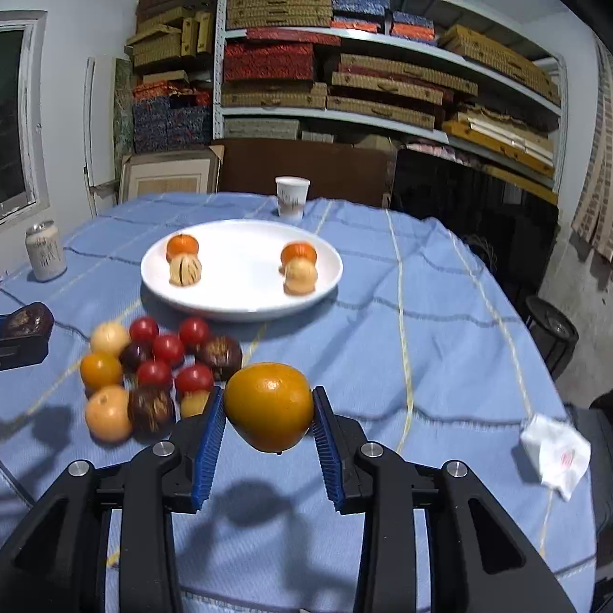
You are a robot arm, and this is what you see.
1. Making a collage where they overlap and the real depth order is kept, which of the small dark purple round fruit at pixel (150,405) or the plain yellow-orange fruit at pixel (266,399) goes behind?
The small dark purple round fruit
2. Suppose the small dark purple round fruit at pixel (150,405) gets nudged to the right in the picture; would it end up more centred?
Yes
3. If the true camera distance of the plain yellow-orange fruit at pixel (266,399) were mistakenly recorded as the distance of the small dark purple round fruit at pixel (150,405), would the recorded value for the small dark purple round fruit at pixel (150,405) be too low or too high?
Too low
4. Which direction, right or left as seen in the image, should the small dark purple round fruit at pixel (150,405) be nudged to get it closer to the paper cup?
Right
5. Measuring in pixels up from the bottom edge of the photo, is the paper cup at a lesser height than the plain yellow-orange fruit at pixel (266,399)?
No
